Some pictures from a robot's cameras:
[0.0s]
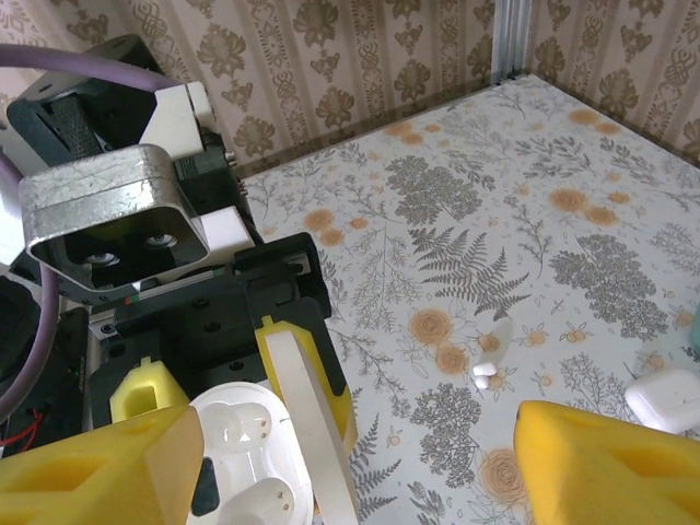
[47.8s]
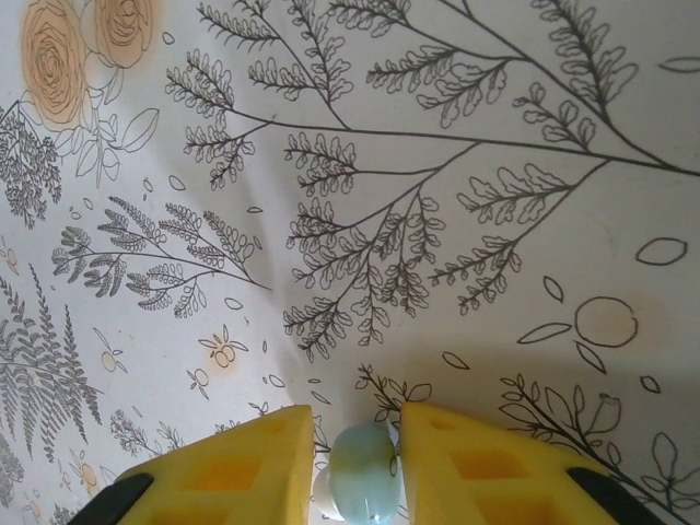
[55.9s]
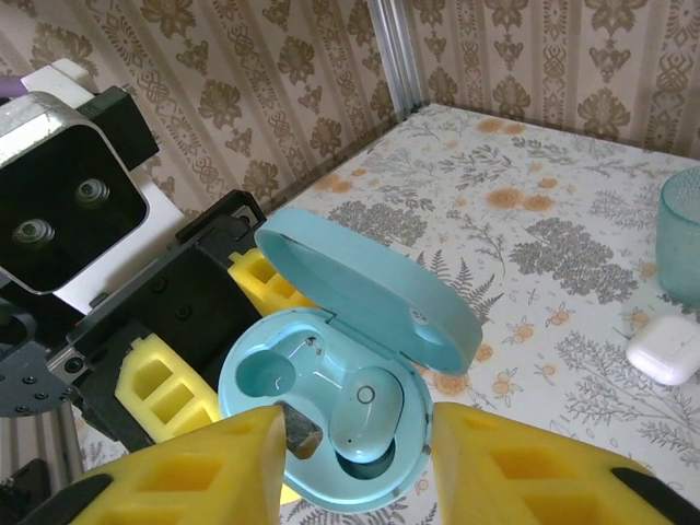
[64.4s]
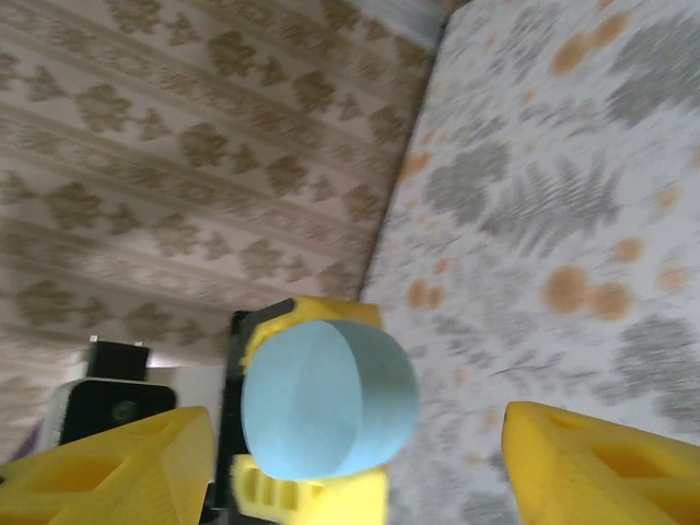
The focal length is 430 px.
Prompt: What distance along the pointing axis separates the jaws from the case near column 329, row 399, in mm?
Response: ~10 mm

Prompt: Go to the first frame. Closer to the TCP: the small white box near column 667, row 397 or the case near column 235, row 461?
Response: the case

